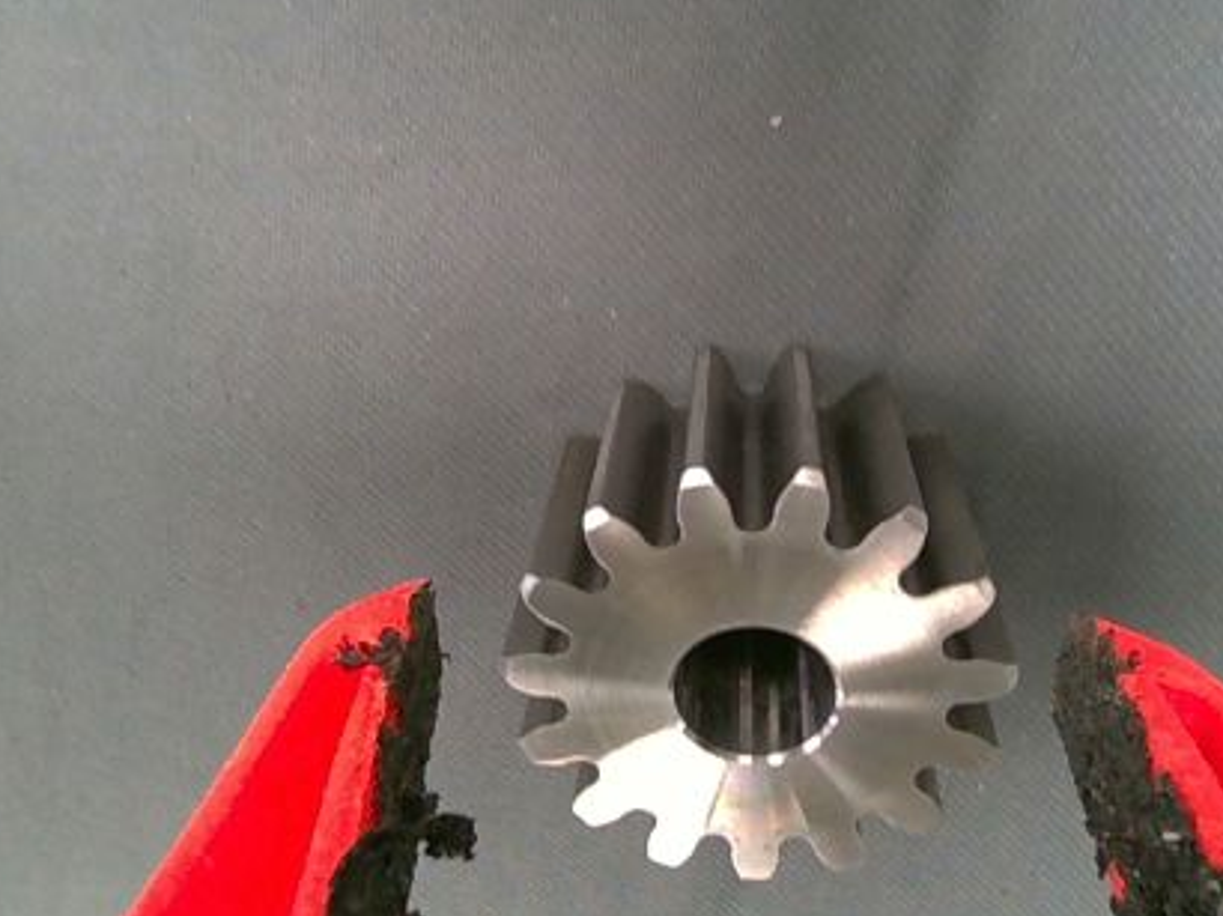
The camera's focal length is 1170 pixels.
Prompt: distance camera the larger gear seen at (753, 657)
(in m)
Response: 0.111

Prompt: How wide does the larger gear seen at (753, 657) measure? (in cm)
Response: 4.3

